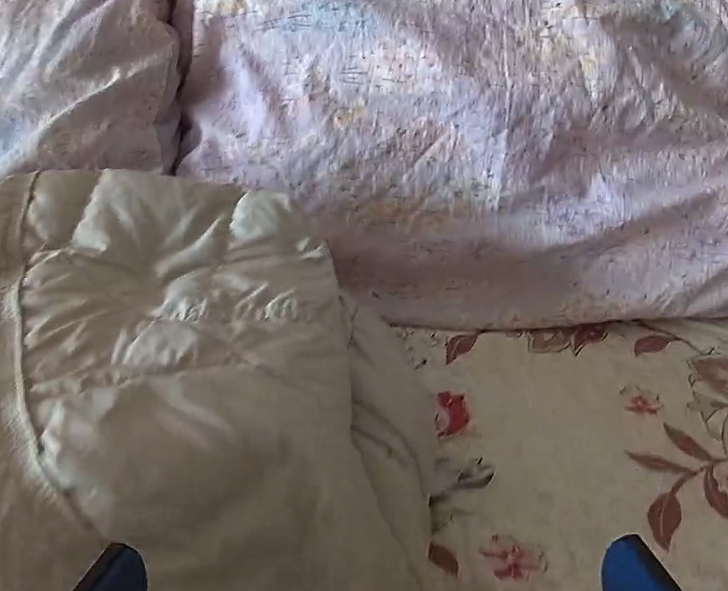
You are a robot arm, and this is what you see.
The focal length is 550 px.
Measured from the camera, the spot at pixel (627, 333) is 34.9 cm away.
Measured from the camera, the spot at pixel (691, 53) is 32.1 cm away.
Measured from the camera, the spot at pixel (116, 44) is 33.0 cm away.
Measured from the camera, the spot at pixel (121, 556) is 9.4 cm away.
